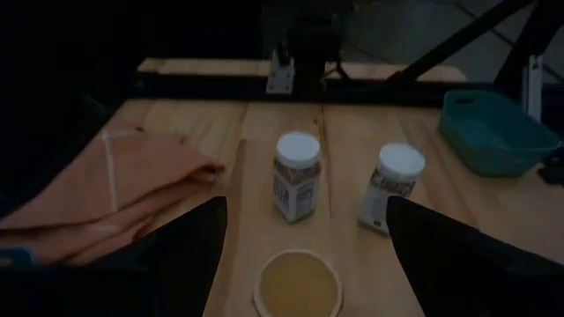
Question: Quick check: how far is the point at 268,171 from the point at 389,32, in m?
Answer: 3.180

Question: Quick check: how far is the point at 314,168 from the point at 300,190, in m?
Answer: 0.030

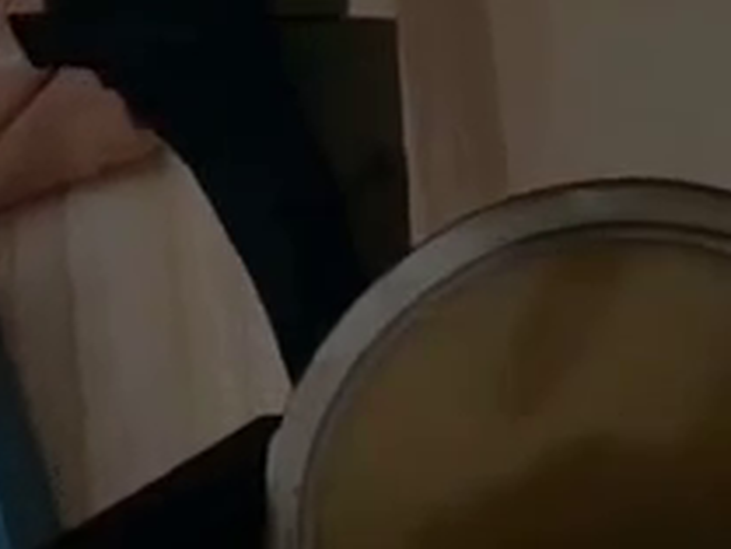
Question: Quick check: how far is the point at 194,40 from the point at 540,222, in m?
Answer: 0.040

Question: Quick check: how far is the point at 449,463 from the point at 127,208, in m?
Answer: 0.288

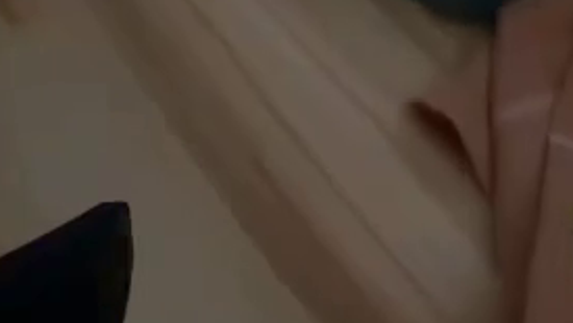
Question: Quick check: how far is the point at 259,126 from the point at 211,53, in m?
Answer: 0.052

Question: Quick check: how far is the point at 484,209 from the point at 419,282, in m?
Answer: 0.053

